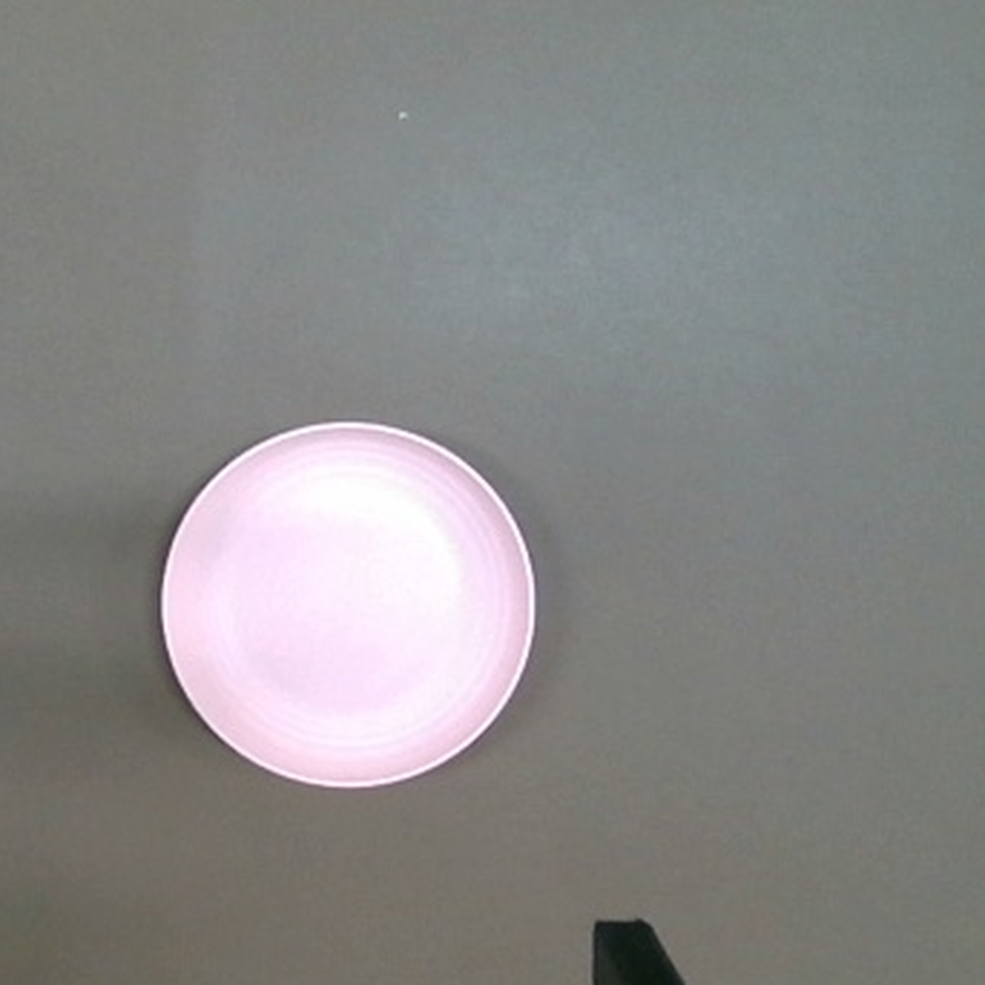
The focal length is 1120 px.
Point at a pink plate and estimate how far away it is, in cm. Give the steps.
Pixel: (348, 601)
Edges: (165, 604), (532, 604)
Size in pixels = 532 - 165 = 367 px
True size ≈ 19.4 cm
Distance from the camera = focal length * true size / size in pixels = 1120 * 19.4 / 367 = 59.2 cm
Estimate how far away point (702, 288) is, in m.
0.58
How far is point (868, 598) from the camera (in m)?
0.60
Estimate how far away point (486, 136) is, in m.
0.57
